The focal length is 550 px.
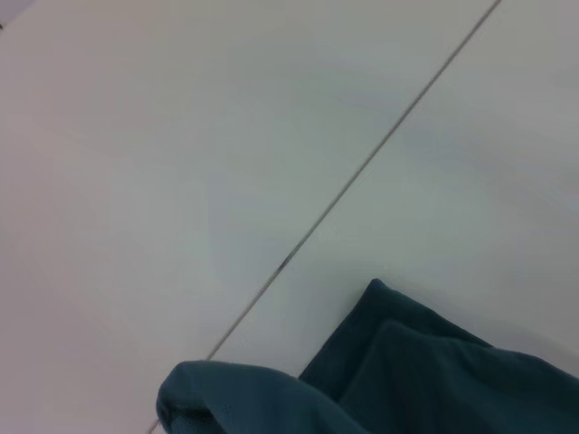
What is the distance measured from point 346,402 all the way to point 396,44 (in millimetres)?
335

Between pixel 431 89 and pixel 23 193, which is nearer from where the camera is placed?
pixel 431 89

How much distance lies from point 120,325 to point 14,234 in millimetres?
171

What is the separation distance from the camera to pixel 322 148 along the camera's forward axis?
476 millimetres

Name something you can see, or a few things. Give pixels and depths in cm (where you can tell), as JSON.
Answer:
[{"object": "shirt", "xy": [245, 398]}, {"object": "bare tabletop", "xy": [137, 181], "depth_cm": 51.9}]

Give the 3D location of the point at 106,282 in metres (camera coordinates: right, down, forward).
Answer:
(-0.148, 0.052, 0.463)

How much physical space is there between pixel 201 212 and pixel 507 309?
254 millimetres

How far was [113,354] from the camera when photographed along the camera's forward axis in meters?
0.422

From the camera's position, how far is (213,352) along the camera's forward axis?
0.399m

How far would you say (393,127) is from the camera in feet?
1.531

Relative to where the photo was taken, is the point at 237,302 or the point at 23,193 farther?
the point at 23,193

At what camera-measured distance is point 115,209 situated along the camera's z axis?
1.663 feet

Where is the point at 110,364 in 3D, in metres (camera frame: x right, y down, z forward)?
(-0.130, 0.109, 0.418)

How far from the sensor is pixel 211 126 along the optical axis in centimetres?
53.1

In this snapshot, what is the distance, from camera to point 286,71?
0.543 metres

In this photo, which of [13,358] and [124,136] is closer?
[13,358]

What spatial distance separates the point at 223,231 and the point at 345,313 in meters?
0.130

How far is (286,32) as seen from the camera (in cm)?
57.7
